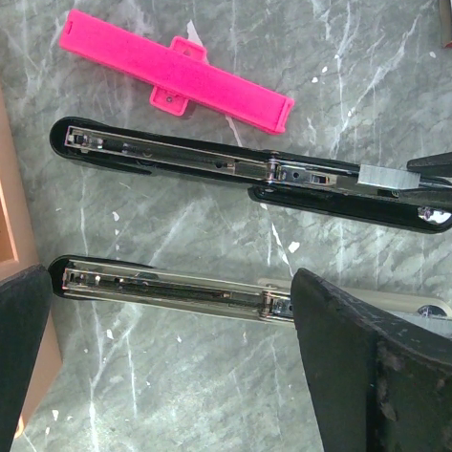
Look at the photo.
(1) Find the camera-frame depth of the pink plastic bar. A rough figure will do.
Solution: About 27 centimetres.
